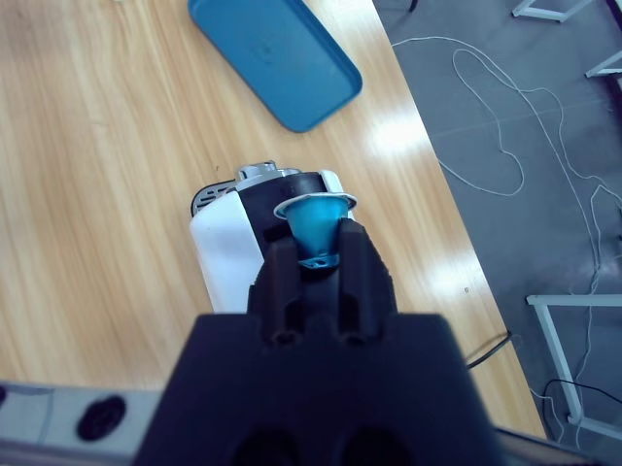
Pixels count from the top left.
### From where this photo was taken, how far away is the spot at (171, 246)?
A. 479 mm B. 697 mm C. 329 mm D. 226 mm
C

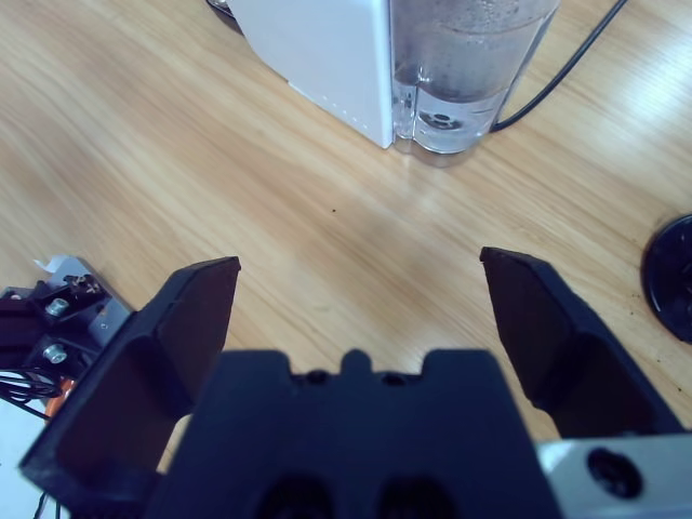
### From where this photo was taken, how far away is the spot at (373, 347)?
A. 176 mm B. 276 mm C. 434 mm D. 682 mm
B

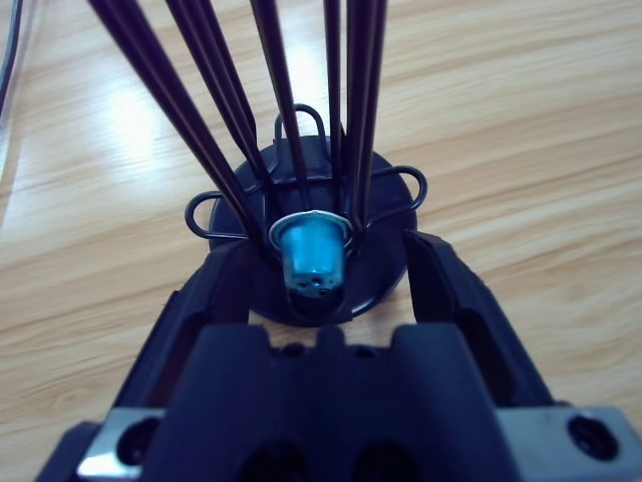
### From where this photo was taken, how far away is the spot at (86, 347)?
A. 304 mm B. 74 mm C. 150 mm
C

